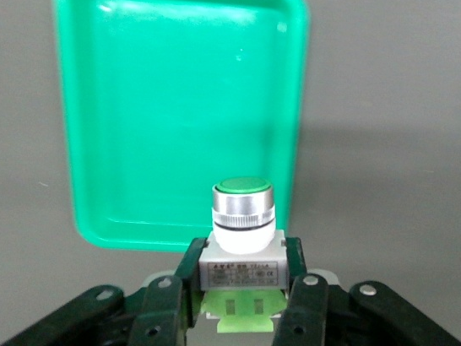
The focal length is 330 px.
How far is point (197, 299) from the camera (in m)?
0.136
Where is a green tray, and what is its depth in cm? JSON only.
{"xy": [183, 63], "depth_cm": 38.2}
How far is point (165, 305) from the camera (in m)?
0.102
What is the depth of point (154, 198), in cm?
42.9
